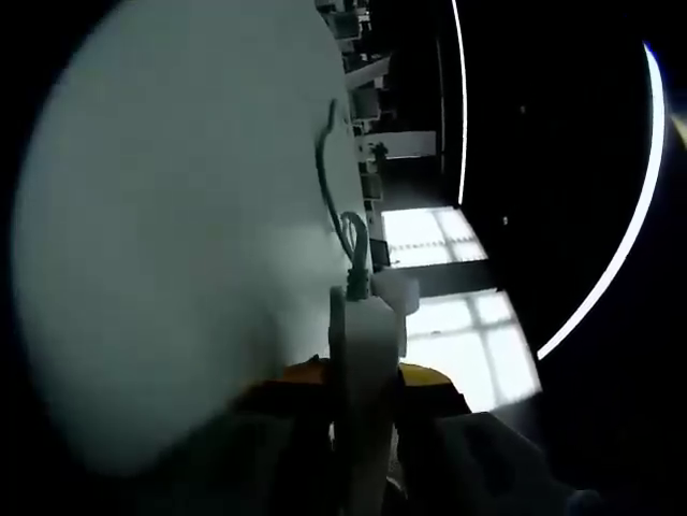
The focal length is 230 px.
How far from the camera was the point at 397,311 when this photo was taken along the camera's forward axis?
3.396 feet

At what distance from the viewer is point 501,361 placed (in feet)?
7.22

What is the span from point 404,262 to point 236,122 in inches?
145.38

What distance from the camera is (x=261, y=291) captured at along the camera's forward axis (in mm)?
98

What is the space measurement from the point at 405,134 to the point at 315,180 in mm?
5658

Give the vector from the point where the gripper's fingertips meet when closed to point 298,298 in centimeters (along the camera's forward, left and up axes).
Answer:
(2.5, 3.8, 2.3)

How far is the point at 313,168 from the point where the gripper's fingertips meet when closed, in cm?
17.0

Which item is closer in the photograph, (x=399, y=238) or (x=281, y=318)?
(x=281, y=318)

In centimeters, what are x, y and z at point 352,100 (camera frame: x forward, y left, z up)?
(231.3, 6.7, 194.4)

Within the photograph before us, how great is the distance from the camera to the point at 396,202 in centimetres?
497.7

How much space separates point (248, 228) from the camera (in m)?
0.09

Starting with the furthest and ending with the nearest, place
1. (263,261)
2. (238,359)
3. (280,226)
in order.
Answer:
(280,226) > (263,261) > (238,359)

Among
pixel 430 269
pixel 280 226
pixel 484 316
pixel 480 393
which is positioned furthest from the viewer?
pixel 430 269

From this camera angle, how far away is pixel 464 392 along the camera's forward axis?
6.788 feet

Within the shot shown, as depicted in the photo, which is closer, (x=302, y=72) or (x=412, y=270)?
(x=302, y=72)

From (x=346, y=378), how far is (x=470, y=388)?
2.82 metres

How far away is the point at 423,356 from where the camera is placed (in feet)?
8.20

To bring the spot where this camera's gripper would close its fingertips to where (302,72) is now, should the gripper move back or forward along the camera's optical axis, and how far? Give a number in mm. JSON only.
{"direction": "forward", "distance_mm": 38}

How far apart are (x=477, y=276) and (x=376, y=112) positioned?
2778 millimetres

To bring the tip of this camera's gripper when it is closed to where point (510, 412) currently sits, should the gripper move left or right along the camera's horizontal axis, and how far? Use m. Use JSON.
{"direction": "right", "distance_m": 1.792}

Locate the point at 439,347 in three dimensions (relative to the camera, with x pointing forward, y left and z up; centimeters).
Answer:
(254.4, -102.1, -112.6)

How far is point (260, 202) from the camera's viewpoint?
102 millimetres

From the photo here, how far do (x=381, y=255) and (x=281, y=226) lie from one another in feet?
9.02

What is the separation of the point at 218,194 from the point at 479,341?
3101 mm

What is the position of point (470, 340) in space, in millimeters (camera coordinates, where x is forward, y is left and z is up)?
(2514, -1450, -1061)

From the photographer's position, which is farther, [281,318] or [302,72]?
[302,72]

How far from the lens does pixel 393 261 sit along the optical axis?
371.6 cm
